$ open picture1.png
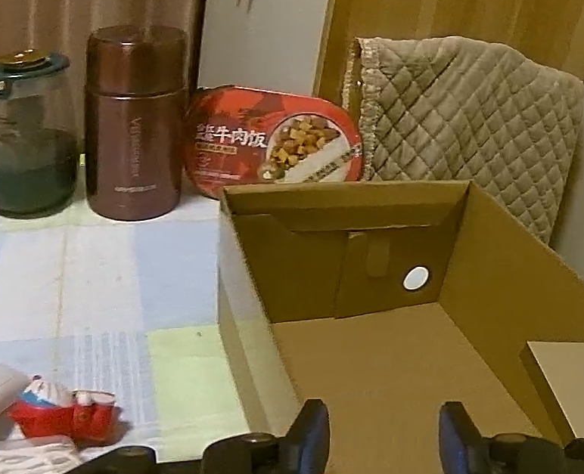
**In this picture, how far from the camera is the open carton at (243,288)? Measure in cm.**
32.5

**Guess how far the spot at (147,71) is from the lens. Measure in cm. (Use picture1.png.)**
53.8

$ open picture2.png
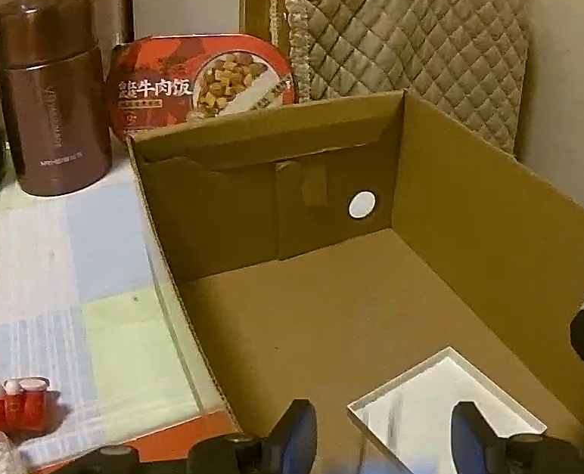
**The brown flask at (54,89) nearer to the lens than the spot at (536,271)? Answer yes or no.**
no

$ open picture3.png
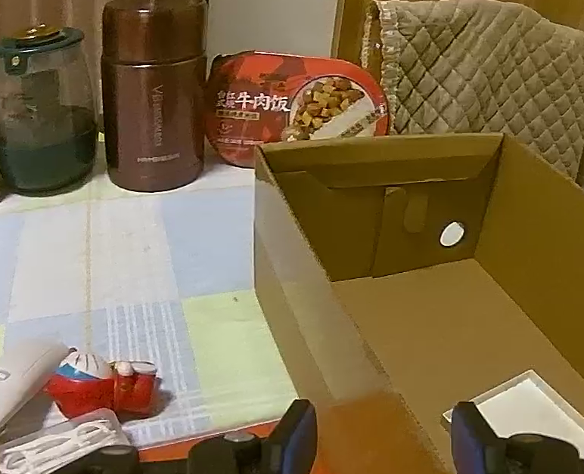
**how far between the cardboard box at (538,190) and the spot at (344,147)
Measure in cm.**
15.6

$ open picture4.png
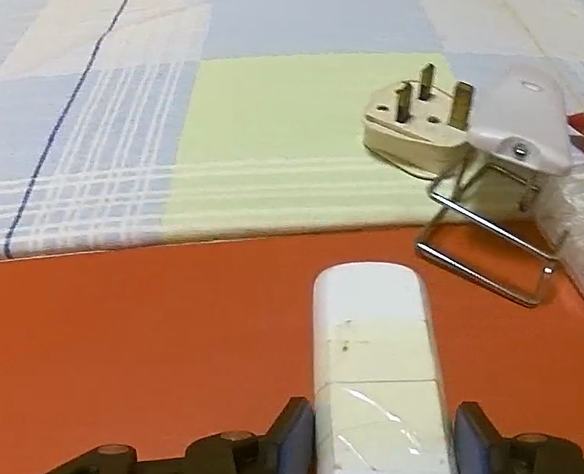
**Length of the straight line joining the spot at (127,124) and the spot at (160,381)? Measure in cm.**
15.1

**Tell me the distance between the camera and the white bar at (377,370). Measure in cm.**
15.5

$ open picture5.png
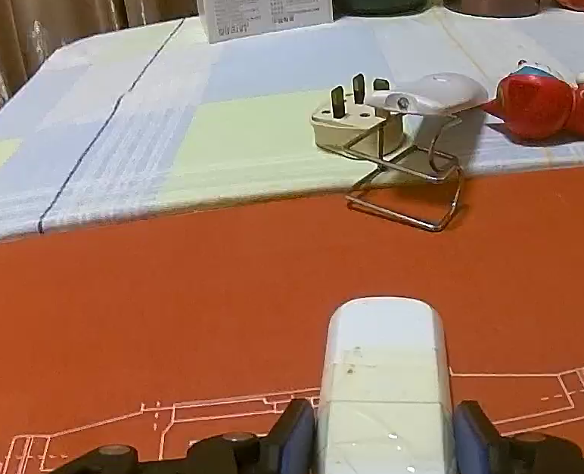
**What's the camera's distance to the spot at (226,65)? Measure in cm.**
48.3

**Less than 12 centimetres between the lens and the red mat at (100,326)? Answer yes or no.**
no

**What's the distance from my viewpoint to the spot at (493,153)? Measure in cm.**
30.2

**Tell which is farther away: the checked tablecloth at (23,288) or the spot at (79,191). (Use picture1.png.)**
spot at (79,191)

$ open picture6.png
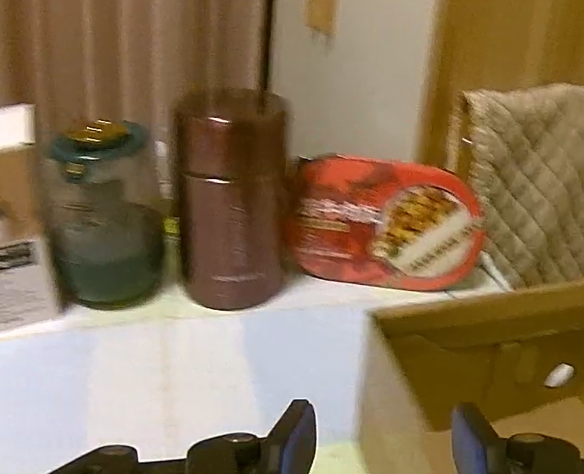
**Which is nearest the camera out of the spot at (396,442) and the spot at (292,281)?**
spot at (396,442)

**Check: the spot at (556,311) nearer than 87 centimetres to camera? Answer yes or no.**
yes

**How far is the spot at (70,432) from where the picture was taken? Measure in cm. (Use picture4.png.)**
16.9

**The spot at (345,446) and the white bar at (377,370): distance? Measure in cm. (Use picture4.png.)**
2.6

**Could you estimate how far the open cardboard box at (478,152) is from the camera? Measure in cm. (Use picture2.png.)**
35.6

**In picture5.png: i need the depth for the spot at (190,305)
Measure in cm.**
23.1

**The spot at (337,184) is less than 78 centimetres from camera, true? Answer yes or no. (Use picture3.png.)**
yes

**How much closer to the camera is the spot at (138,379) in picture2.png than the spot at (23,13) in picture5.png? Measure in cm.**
101.2

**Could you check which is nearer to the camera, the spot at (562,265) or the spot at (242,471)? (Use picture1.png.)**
spot at (242,471)

